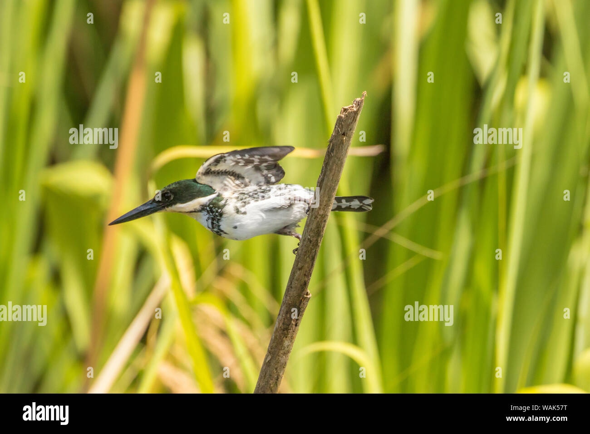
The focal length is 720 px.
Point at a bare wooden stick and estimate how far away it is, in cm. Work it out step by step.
Position in the image: (308, 253)
Opposite edges: (266, 392), (363, 92)
Apparent size = √((363 − 266)² + (392 − 92)²) = 315 px
Actual size ≈ 20.6 cm
Distance from the camera = focal length × actual size / apparent size = 720 × 20.6 / 315 = 47.1 cm
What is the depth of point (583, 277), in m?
0.73
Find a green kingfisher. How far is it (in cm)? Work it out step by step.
Position in the image: (243, 196)
Opposite edges: (110, 223), (371, 198)
Apparent size = √((371 − 110)² + (223 − 198)²) = 262 px
Actual size ≈ 20.8 cm
Distance from the camera = focal length × actual size / apparent size = 720 × 20.8 / 262 = 57.2 cm
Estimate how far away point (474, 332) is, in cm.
67.5
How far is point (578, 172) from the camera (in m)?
0.71
